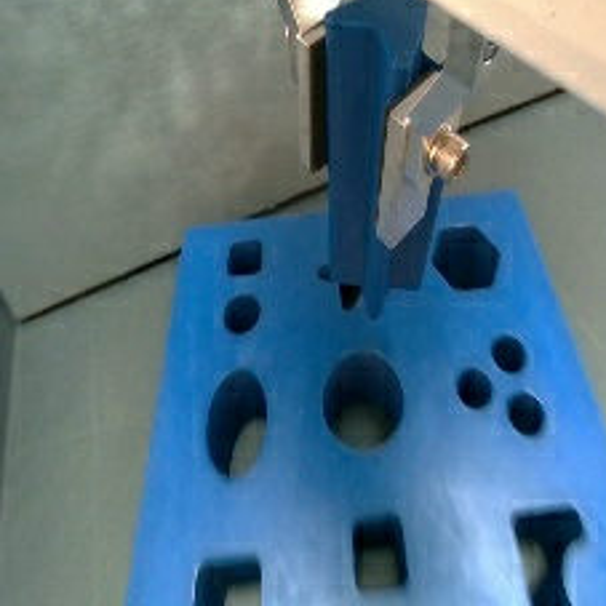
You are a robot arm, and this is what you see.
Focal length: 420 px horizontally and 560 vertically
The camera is 251 mm above the table.
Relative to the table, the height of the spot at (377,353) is 49 mm.
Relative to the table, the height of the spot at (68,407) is 0 mm.
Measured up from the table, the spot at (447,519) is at 49 mm.
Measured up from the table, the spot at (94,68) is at 94 mm.
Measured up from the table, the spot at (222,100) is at 62 mm.
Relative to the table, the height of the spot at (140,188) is 38 mm.
